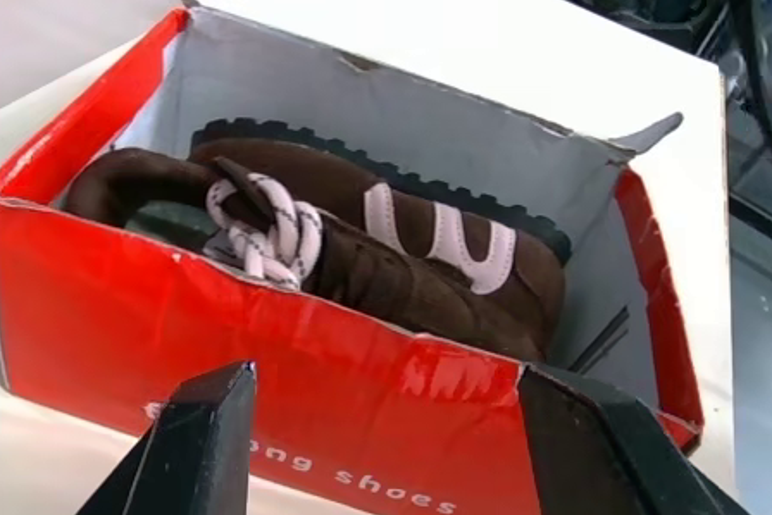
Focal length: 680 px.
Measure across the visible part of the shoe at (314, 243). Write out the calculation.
True span ≈ 14.0 cm
Opposite edges: (90, 165), (504, 310)
Span in the image = √((504 - 90)² + (310 - 165)²) = 439 px
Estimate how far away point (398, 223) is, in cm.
24.1
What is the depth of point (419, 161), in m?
0.277
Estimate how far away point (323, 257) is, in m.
0.201
